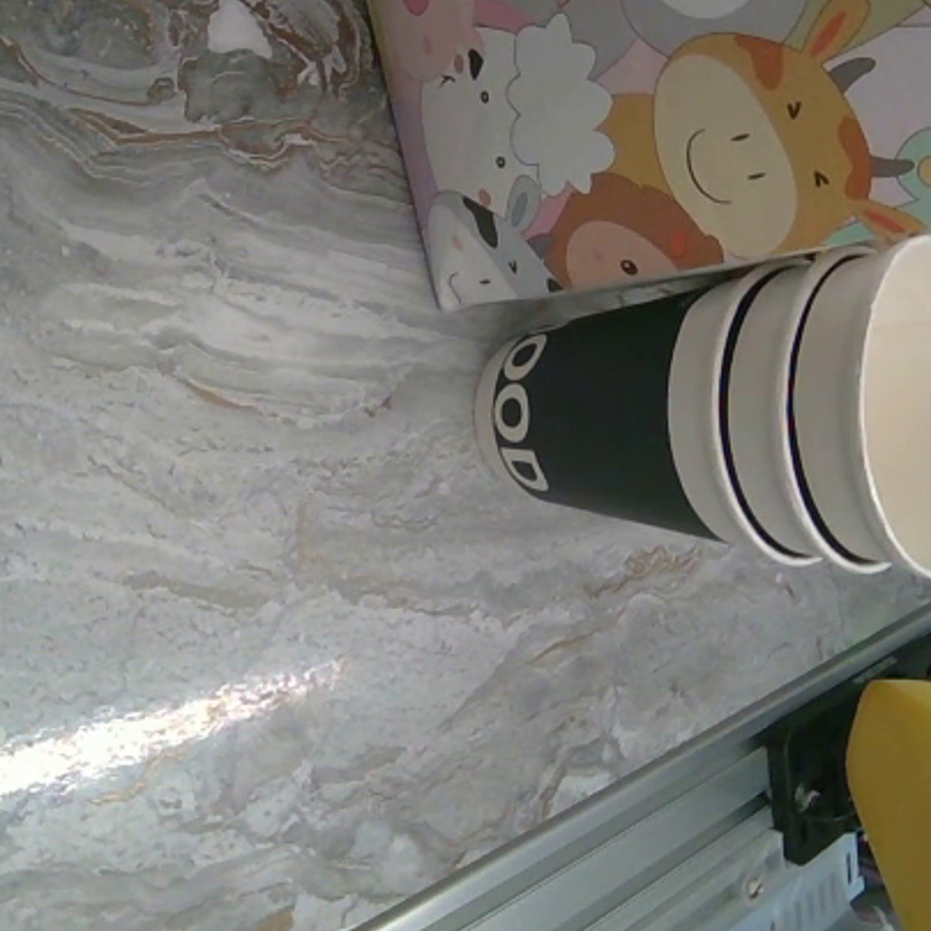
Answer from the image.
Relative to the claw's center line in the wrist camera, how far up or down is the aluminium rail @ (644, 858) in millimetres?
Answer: The aluminium rail @ (644, 858) is 270 millimetres down.
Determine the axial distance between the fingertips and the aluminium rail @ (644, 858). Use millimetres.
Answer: The aluminium rail @ (644, 858) is 193 millimetres ahead.
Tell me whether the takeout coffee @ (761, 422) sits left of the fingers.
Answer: no
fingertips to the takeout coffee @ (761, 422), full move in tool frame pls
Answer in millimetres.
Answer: The hand-frame displacement from the fingertips to the takeout coffee @ (761, 422) is 92 millimetres right, 30 millimetres down and 131 millimetres forward.
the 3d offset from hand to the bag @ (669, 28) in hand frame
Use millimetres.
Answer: 62 millimetres right, 59 millimetres up and 151 millimetres forward to get there.
